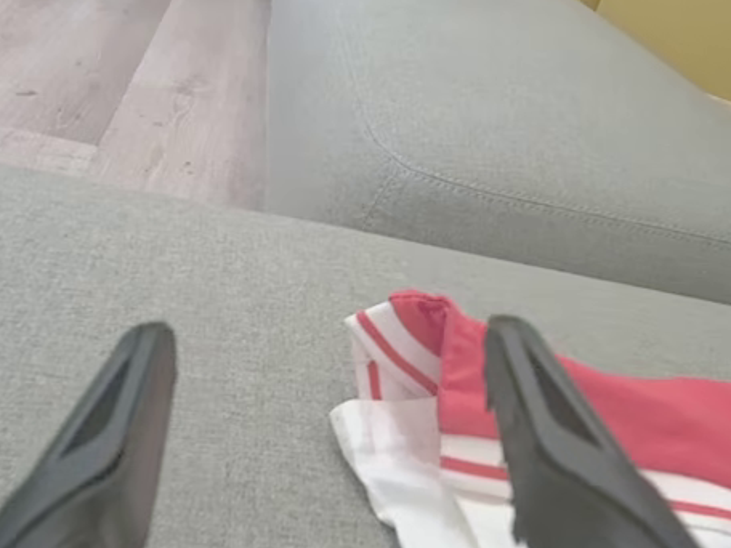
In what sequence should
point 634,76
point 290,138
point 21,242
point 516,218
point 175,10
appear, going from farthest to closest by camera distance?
point 175,10, point 634,76, point 290,138, point 516,218, point 21,242

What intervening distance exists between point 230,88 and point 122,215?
1.259 m

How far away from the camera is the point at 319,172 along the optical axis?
0.698 m

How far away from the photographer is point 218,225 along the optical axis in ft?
1.274

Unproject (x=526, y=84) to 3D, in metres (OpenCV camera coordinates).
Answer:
(0.156, -0.185, 0.772)

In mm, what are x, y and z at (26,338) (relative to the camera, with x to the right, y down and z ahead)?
(-117, 22, 264)

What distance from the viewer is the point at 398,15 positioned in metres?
0.913

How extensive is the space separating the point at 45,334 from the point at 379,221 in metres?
0.375

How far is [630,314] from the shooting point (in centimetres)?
41.3

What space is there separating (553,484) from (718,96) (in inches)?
47.73

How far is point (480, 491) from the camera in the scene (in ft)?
0.764

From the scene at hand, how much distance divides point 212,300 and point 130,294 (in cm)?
3.2

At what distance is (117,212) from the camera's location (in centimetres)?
37.2

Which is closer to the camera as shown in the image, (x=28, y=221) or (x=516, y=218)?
(x=28, y=221)

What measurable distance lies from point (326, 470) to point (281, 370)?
1.92 inches

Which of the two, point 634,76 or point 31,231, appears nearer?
point 31,231

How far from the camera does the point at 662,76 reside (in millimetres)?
1031

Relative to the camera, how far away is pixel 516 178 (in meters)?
0.633

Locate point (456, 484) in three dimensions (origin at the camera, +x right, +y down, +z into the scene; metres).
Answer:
(0.027, 0.063, 0.235)

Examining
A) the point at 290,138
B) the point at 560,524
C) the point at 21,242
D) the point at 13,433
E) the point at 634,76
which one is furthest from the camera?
the point at 634,76

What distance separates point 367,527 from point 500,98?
559mm

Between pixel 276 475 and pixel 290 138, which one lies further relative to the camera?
pixel 290 138

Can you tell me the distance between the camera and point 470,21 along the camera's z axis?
938mm
